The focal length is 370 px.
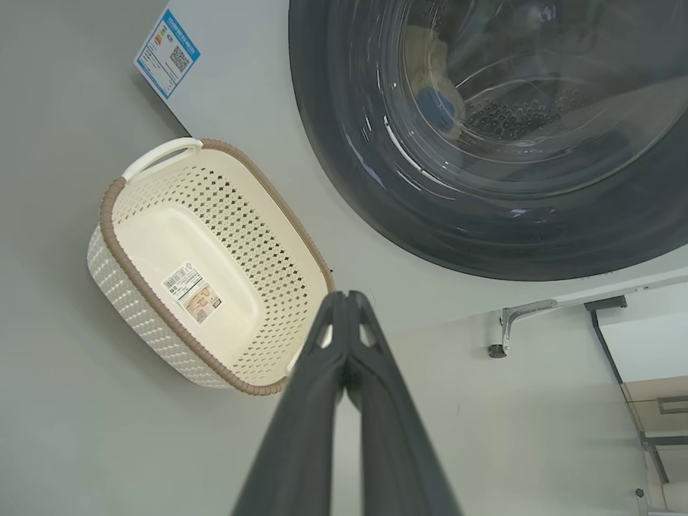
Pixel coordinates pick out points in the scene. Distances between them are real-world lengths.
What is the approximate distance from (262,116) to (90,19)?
0.359m

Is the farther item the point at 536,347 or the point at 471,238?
the point at 536,347

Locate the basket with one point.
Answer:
(112,212)

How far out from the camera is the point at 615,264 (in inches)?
14.86

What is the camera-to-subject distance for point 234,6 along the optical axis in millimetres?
411

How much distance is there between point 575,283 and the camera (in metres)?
0.440

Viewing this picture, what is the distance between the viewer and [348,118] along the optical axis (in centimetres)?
41.5

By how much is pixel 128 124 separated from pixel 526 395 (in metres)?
1.504

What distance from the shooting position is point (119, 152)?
52.5cm

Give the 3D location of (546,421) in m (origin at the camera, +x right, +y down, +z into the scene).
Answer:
(0.809, 0.655, 1.467)

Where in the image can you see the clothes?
[431,84]

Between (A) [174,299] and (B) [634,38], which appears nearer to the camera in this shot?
(B) [634,38]

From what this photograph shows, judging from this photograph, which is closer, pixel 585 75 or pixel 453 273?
pixel 585 75

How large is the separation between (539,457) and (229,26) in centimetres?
153.7

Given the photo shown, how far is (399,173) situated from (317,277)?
0.188m

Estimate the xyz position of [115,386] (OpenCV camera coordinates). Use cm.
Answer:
(-26.6, 15.0, 42.5)

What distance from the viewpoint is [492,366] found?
1247 millimetres

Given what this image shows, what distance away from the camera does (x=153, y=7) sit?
25.49 inches

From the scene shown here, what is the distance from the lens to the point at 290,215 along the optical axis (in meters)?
0.500
